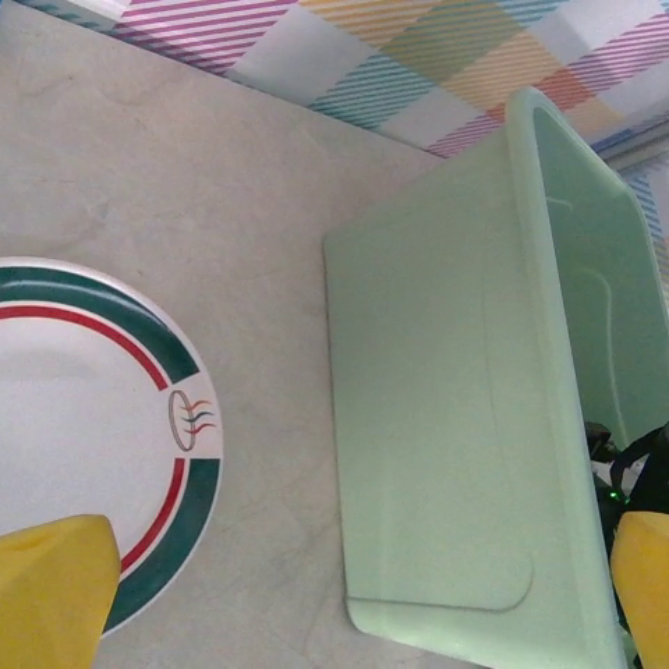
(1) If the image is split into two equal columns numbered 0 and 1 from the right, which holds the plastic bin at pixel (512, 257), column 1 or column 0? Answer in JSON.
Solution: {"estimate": "column 0"}
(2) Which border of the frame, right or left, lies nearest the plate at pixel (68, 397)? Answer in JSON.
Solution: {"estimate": "left"}
